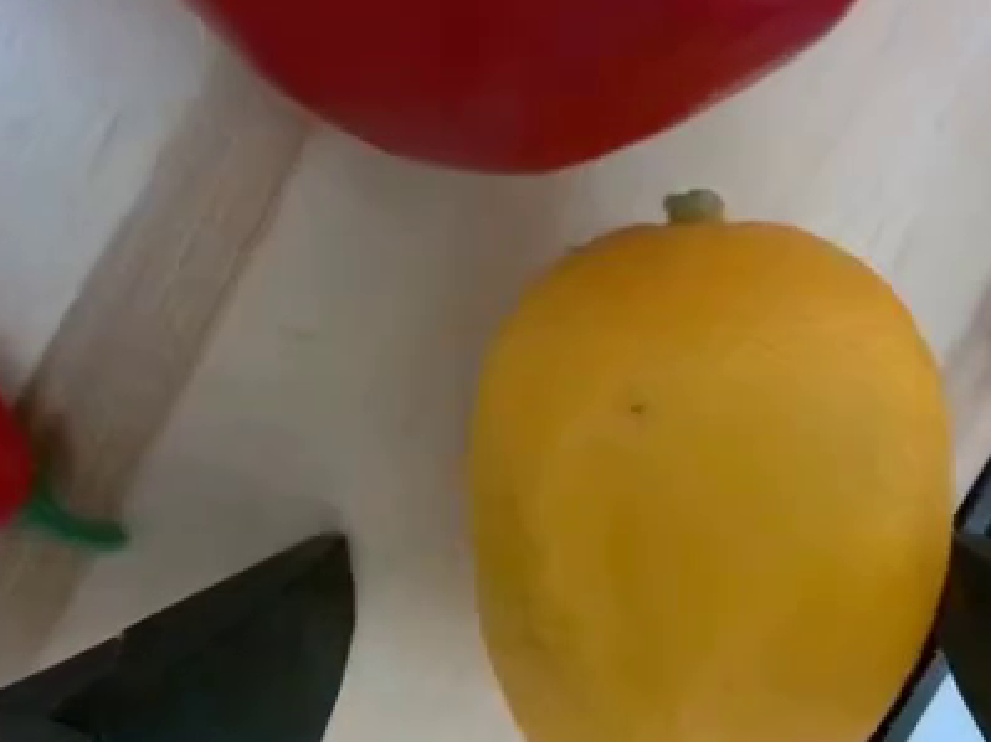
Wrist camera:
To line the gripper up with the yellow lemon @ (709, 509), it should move 0.1 inches right and 0.9 inches up.
